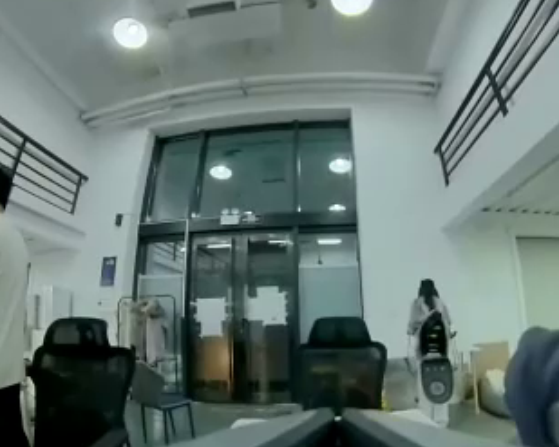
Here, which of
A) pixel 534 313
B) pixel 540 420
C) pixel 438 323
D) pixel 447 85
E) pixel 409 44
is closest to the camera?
pixel 540 420

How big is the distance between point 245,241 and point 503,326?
12.886 ft

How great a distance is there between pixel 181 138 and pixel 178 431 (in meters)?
4.610

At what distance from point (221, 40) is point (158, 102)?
1.469m

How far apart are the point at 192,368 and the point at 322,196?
3.169m

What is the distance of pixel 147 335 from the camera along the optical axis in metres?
3.265

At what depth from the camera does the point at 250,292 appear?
149.45 inches

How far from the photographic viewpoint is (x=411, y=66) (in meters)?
4.095

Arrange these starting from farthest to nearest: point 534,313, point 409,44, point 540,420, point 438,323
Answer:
point 409,44
point 534,313
point 438,323
point 540,420

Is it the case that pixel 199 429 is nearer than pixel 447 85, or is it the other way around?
pixel 199 429

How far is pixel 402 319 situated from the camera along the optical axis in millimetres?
3079

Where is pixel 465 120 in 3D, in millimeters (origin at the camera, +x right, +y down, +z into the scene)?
(2140, -1340, 2772)

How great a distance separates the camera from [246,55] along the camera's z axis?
4.559 m

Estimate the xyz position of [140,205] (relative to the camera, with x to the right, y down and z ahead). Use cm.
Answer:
(-231.6, -34.8, 452.9)

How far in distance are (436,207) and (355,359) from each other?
304.1 cm

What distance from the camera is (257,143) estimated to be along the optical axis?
186.52 inches

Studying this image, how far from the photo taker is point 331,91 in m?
4.357

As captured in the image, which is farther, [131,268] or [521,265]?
[131,268]

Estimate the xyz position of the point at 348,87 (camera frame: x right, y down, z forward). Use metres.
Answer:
(1.028, -2.235, 4.234)

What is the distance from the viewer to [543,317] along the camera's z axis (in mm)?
2634

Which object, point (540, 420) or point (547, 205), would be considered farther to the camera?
point (547, 205)

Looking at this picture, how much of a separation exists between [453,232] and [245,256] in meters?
3.014

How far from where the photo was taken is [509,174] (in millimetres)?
2020
